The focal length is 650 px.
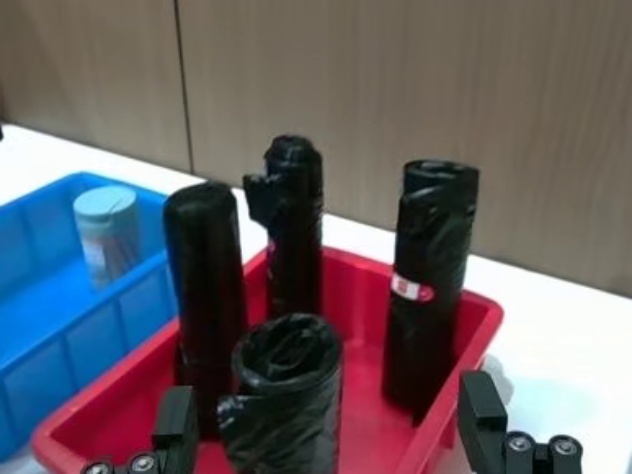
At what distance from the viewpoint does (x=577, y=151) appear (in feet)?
1.697

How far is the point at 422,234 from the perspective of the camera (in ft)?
1.236

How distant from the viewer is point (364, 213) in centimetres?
65.8

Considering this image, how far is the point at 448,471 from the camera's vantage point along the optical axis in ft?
1.301

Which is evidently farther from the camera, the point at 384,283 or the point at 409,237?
the point at 384,283

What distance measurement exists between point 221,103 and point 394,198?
0.701 feet

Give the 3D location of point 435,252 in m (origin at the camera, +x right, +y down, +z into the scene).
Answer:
(0.070, 0.009, 0.382)

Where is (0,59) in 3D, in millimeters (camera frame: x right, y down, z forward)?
(-416, -234, 829)

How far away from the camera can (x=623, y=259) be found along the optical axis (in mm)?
543

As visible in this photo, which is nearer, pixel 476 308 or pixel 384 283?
pixel 476 308

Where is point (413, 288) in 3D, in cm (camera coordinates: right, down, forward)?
(6.0, 3.1, 39.6)

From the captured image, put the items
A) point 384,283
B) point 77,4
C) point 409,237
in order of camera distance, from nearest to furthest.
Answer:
point 409,237, point 384,283, point 77,4

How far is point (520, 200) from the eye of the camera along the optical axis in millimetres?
564

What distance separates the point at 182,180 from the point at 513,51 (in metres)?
0.404

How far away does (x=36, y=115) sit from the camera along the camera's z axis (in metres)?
0.850

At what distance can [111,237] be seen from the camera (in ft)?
1.682

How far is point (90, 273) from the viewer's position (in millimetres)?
539

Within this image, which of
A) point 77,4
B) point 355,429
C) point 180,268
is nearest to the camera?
point 180,268

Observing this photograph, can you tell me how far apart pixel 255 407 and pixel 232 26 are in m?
0.488

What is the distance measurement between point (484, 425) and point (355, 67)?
477mm

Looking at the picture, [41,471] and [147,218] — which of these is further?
[147,218]

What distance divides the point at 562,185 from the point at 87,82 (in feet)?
1.834

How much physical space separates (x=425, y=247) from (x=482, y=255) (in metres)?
0.250
